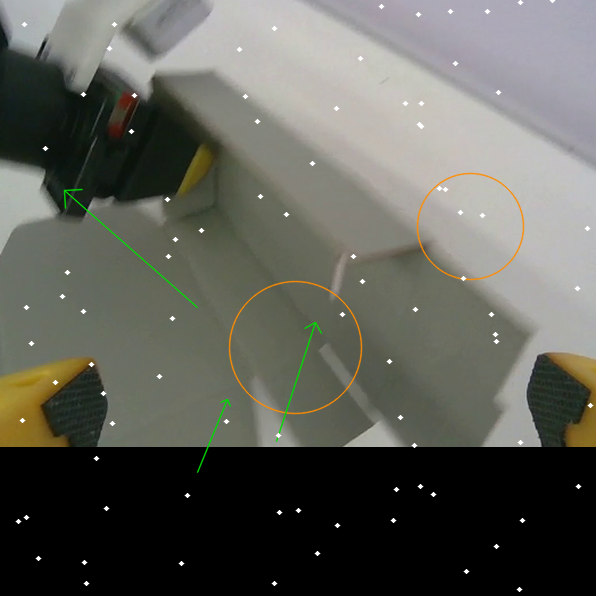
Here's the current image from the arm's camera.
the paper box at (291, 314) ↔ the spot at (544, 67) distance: 344 millimetres.
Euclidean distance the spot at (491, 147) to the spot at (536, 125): 68 millimetres.
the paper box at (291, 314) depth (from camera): 320 millimetres.
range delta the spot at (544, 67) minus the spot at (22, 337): 115 millimetres.
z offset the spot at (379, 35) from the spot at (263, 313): 198 millimetres.
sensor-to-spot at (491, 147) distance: 431 millimetres.
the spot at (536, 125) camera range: 453 millimetres.
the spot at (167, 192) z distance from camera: 256 millimetres.
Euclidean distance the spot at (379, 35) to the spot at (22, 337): 464 millimetres.
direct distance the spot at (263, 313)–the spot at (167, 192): 115 millimetres.
